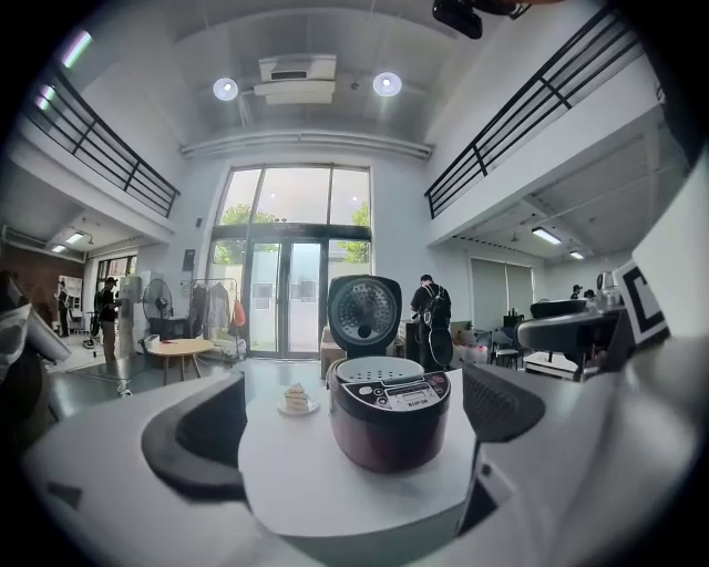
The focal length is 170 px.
Input: Say how far the plate at (312, 405) is from the surface at (441, 367). Use meters. Digits only.
Output: 2.10
Input: Tell me: the cooker at (390, 421) or the surface at (441, 367), which is nearer the camera?
Output: cooker at (390, 421)
Input: Give the depth of the plate at (312, 405) relative to the camera. Use meters. Digits only.
Output: 0.50
